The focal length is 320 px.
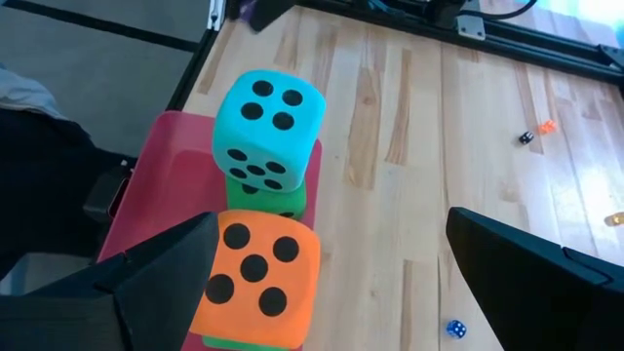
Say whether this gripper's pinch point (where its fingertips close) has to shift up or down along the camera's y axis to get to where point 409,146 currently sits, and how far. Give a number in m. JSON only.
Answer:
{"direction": "up", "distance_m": 0.058}

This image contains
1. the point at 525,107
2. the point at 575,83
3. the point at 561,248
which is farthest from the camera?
the point at 575,83

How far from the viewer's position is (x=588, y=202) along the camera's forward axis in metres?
0.457

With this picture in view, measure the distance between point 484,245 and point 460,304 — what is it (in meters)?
0.331

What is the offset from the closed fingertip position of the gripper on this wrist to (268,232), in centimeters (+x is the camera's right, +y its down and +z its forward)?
(-3.8, 1.9, 9.8)

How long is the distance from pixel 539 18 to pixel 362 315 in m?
0.689

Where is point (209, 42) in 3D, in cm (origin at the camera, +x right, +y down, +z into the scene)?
(-15.5, -20.3, 48.6)

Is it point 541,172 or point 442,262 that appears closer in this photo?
point 442,262

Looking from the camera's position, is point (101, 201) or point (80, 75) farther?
point (80, 75)

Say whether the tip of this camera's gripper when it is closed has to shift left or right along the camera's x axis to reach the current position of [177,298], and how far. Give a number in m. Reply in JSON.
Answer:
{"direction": "left", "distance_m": 0.044}

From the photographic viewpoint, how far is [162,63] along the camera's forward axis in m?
1.491

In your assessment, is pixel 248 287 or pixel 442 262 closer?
pixel 248 287

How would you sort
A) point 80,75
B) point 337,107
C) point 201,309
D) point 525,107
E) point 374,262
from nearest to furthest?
point 201,309 → point 374,262 → point 337,107 → point 525,107 → point 80,75

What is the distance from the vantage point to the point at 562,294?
0.214ft

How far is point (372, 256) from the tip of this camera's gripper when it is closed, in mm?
285

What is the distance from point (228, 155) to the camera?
0.852 feet

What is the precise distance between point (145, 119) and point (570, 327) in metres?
1.502

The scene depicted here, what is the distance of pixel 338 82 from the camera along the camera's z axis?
0.491 meters

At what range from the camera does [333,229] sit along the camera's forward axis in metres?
0.384

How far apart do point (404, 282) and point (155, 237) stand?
0.339 m

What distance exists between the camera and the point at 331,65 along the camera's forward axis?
505mm

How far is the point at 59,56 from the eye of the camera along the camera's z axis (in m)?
1.430

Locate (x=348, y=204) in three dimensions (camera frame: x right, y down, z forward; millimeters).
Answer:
(49, 38, 402)

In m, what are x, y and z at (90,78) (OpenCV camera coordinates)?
(-0.976, -0.426, 1.395)

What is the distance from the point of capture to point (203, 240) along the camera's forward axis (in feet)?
0.307

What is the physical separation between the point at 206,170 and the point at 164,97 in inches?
46.65

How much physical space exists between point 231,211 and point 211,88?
0.961ft
